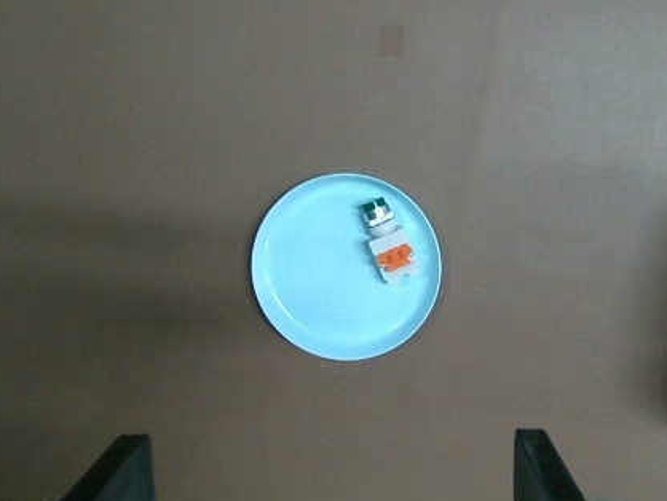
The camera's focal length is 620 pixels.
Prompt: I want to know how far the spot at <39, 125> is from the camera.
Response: roughly 62.3 cm

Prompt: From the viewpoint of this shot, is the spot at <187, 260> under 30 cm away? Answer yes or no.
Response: no

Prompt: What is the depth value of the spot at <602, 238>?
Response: roughly 58.6 cm

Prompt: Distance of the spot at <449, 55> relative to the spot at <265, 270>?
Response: roughly 27.4 cm

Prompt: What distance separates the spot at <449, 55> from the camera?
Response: roughly 57.0 cm

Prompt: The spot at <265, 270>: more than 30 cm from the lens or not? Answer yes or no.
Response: yes

